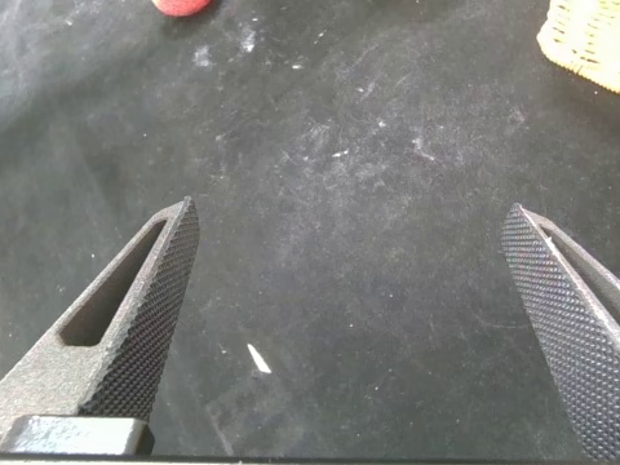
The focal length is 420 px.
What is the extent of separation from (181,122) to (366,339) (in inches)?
9.84

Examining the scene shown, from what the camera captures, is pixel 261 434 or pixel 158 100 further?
pixel 158 100

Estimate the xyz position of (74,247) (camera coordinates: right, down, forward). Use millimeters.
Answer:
(-198, 12, 355)

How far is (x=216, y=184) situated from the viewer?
0.328 meters

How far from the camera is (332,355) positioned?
0.802ft

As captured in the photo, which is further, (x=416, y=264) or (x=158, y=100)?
(x=158, y=100)

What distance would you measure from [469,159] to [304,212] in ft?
0.371

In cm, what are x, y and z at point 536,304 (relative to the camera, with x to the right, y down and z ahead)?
(6.2, 1.9, 11.2)

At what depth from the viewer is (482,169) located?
0.257 m

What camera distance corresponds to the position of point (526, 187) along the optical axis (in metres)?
0.243

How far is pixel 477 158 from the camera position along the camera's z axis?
0.262 metres

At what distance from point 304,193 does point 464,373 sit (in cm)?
15.5

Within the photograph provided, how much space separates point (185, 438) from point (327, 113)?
0.242m

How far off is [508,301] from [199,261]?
20.4 cm

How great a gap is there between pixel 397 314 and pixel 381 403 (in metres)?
0.049

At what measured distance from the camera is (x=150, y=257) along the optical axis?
0.115m

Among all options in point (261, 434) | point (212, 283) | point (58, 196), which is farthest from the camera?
point (58, 196)

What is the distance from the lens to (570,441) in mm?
189

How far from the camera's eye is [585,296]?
0.091 metres

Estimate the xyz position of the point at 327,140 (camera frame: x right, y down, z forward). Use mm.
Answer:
(13, -68, 308)

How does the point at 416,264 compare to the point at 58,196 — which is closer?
the point at 416,264

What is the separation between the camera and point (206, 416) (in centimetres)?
25.6

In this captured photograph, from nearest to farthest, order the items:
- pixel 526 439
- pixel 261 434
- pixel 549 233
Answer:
pixel 549 233, pixel 526 439, pixel 261 434
